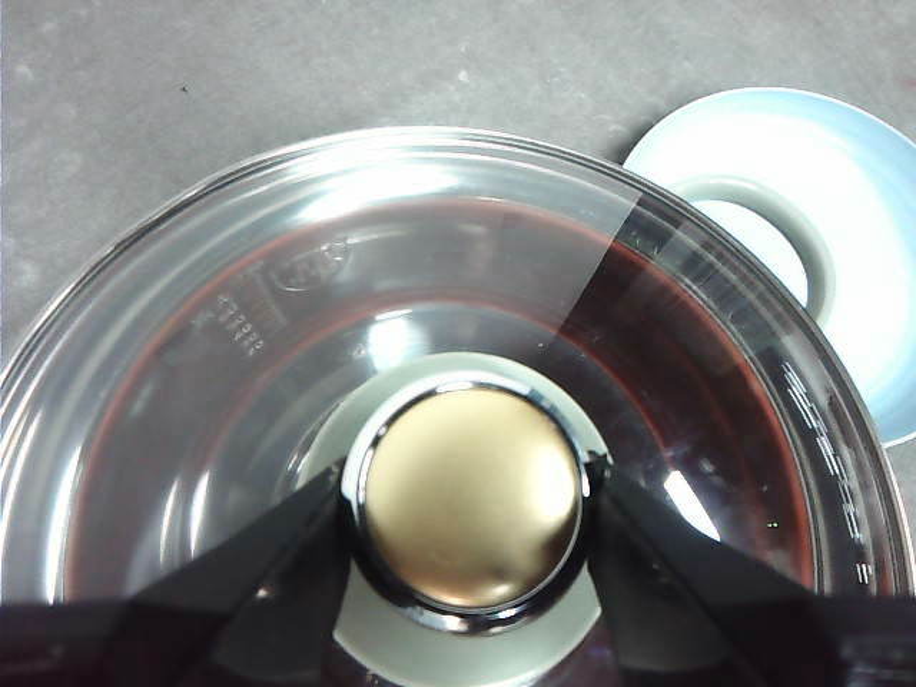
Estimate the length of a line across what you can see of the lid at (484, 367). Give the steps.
True size: about 22.8 cm
Edge pixels: (9, 367), (840, 367)
Apparent size = 840 - 9 = 831 px
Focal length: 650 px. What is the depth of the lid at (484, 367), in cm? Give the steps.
Distance = focal length * true size / apparent size = 650 * 22.8 / 831 = 17.8 cm
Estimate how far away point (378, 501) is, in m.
0.11
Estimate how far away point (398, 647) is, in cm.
11.5
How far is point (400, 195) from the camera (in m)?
0.20
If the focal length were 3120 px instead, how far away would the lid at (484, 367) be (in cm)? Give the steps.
Distance = focal length * true size / apparent size = 3120 * 22.8 / 831 = 85.6 cm
